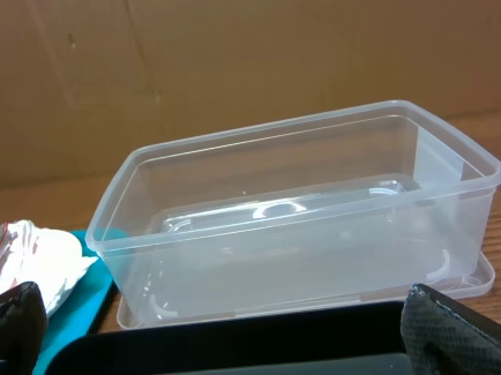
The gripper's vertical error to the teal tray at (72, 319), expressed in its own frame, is 20.9 centimeters down.
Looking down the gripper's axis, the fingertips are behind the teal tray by 18.9 centimeters.
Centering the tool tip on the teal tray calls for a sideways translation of 14.4 centimeters left.
